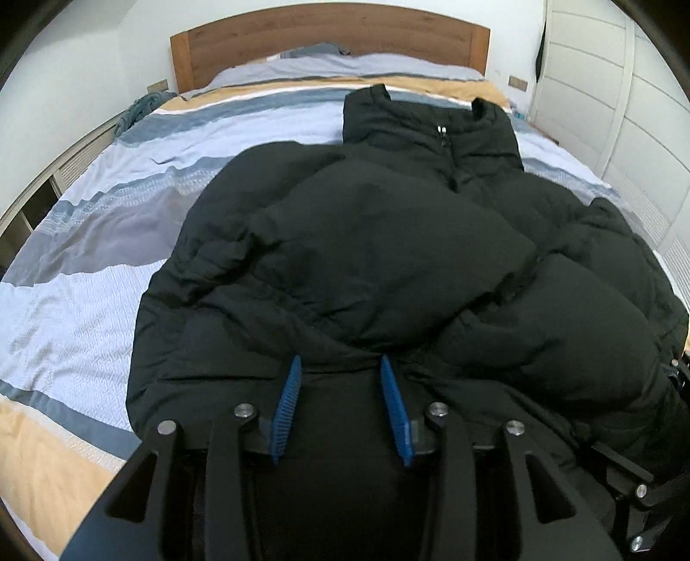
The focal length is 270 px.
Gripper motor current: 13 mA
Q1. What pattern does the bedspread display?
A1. Wide stripes

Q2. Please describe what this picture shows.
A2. A robotic gripper with blue-padded fingers is positioned at a black puffer jacket laid on a bed with a wooden headboard.

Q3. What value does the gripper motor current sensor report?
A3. 13 mA

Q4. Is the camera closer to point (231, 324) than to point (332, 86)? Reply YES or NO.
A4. YES

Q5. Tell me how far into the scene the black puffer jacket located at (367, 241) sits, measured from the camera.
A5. The camera is 0.112 m from the black puffer jacket located at (367, 241).

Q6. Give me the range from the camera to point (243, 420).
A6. Estimated at 0.067 m.

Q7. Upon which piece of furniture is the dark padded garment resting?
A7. On the bed

